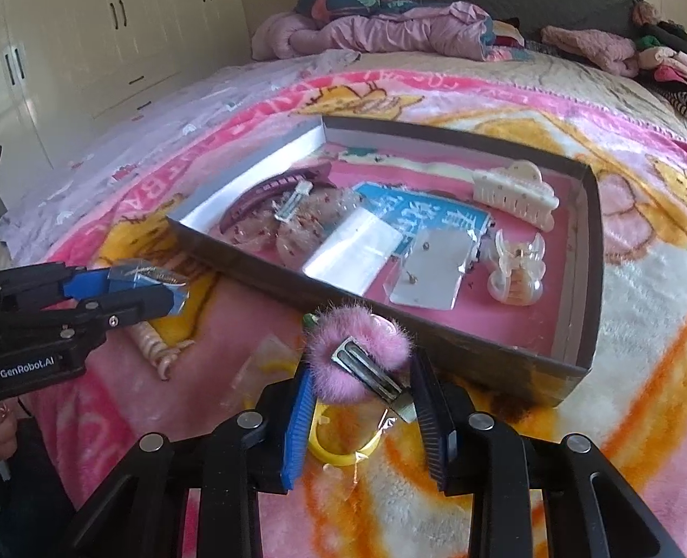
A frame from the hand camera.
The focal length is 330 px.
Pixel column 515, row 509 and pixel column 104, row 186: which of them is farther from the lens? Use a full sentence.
Between pixel column 515, row 509 and pixel column 104, row 186, the more distant from the lens is pixel column 104, row 186.
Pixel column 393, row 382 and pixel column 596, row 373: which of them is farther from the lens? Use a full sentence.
Between pixel column 393, row 382 and pixel column 596, row 373, the more distant from the lens is pixel column 596, row 373.
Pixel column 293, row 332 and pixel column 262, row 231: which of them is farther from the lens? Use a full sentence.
Between pixel column 293, row 332 and pixel column 262, row 231, the more distant from the lens is pixel column 262, row 231.
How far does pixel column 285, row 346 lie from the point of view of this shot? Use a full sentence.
From where the picture was taken, pixel column 285, row 346 is about 7 inches away.
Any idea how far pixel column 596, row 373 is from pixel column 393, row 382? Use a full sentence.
The distance of pixel column 596, row 373 from pixel column 393, row 382 is about 5 inches.
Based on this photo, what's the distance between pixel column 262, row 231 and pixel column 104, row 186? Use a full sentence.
The Euclidean distance from pixel column 262, row 231 to pixel column 104, row 186 measures 18 inches.
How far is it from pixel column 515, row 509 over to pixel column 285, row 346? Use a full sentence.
Between pixel column 515, row 509 and pixel column 285, row 346, the distance is 6 inches.
